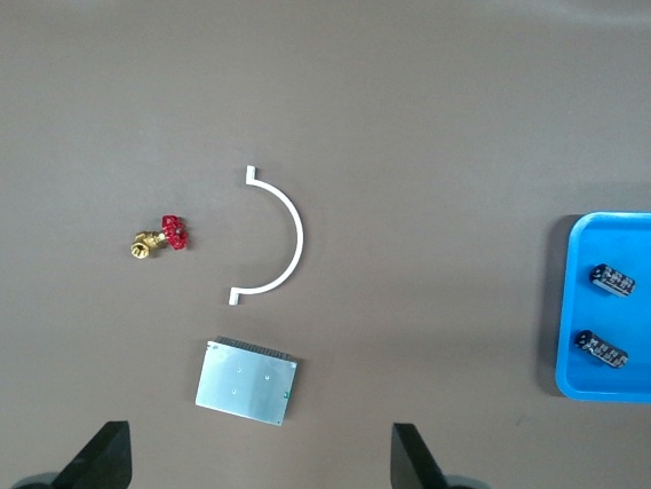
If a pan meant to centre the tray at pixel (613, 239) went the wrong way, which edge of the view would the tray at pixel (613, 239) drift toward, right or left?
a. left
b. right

b. right

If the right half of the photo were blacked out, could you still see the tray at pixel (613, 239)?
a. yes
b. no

b. no

